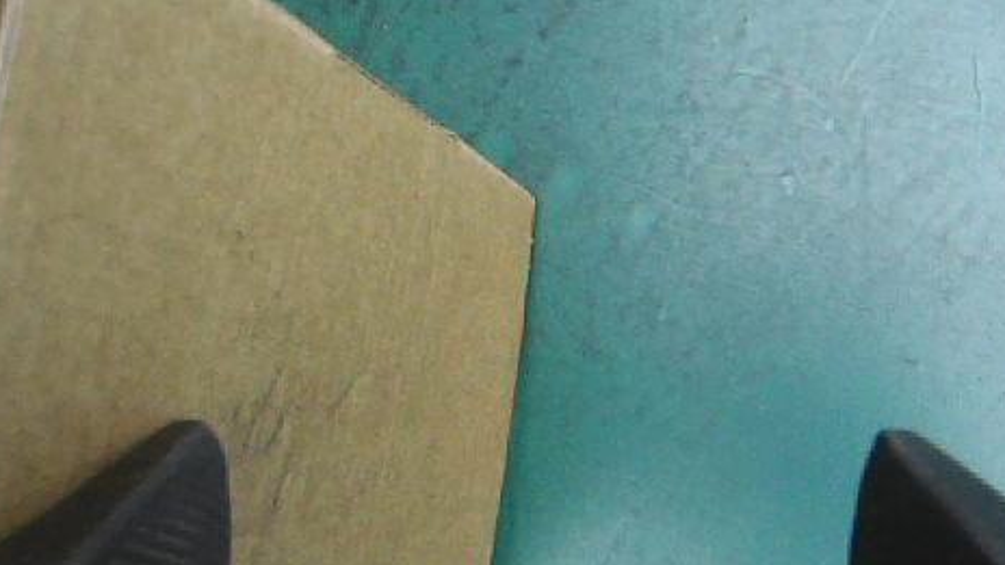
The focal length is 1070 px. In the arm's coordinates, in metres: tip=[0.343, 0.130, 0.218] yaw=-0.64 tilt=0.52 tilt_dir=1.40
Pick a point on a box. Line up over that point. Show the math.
Box: at (133, 206)
Spot straight below the gripper: (674, 413)
Offset right in the image: about -0.037 m
Offset up in the image: about 0.032 m
Image right, in the arm's axes = (cos(yaw), sin(yaw)) = (cos(-0.64), sin(-0.64)) = (0.802, -0.597)
Image up, in the arm's axes = (-sin(yaw), cos(yaw)) = (0.597, 0.802)
Move = offset right * image right + offset up * image up = -0.037 * (0.802, -0.597) + 0.032 * (0.597, 0.802) = (-0.011, 0.048) m
Goal = tip + move = (0.343, 0.130) + (-0.011, 0.048) = (0.332, 0.178) m
Distance to move = sqrt((-0.011)^2 + 0.048^2) = 0.049 m
Lined up before the move (within 0.02 m)? 0.049 >= 0.02, so no
